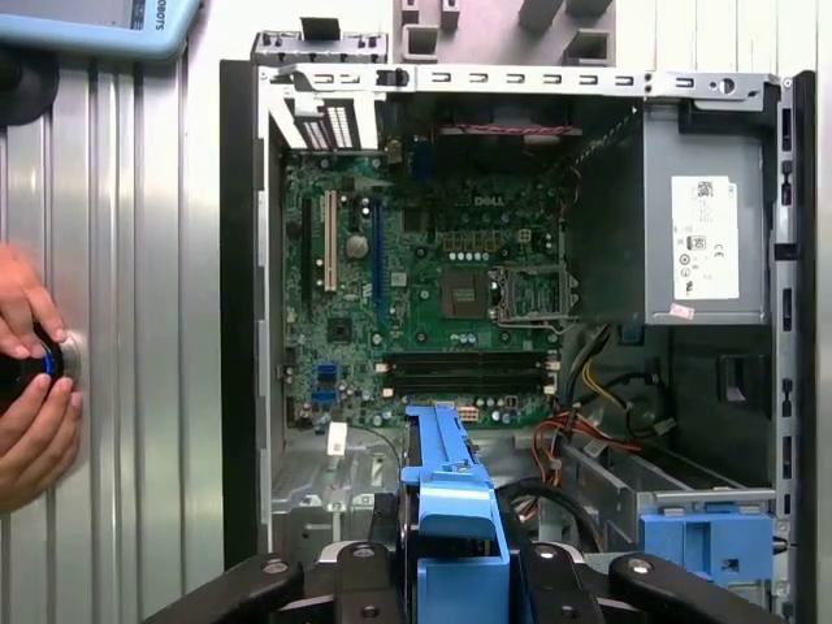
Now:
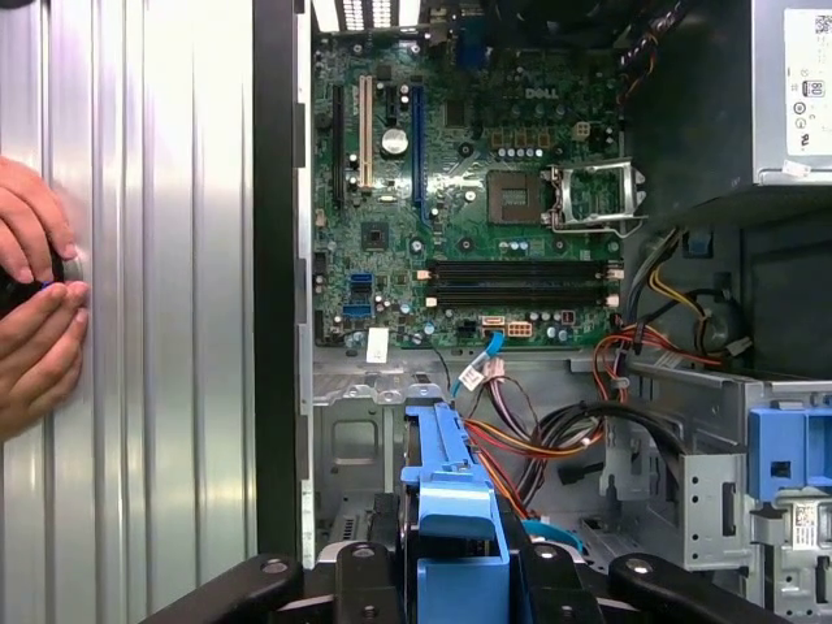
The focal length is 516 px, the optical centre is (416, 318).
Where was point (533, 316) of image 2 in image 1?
[480, 402]
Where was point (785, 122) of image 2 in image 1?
[673, 272]
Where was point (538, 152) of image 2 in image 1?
[485, 256]
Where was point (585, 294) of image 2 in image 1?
[527, 381]
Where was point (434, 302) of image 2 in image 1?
[391, 391]
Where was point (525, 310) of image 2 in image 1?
[473, 395]
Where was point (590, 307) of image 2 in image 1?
[532, 392]
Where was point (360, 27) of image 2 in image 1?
[325, 146]
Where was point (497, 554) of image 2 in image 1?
on the gripper
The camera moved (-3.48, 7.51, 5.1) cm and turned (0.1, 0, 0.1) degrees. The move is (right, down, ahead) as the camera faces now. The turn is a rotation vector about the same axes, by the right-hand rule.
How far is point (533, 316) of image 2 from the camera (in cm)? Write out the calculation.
Same point in image 1: (480, 402)
Lens distortion: small
Without the rotation = (480, 402) rotated by (-0.1, 0, -0.1) degrees = (480, 403)
Disparity in y = 403 - 316 = 87 px
Pixels from centre = 403 - 318 = 85 px
Depth = (focal length * move down - pixels from centre * move ahead) / disparity = (516 * 7.51 - 85 * 5.1) / 87 = (3875.16 - 433.5) / 87 = 3441.66 / 87 = 39.6 cm
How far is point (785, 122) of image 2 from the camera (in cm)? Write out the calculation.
Same point in image 1: (673, 272)
Lens distortion: small
Without the rotation = (673, 272) rotated by (-0.1, 0, -0.1) degrees = (673, 272)
Disparity in y = 272 - 122 = 150 px
Pixels from centre = 272 - 318 = -46 px
Depth = (focal length * move down - pixels from centre * move ahead) / disparity = (516 * 7.51 - (-46) * 5.1) / 150 = (3875.16 - (-234.6)) / 150 = 4109.76 / 150 = 27.4 cm
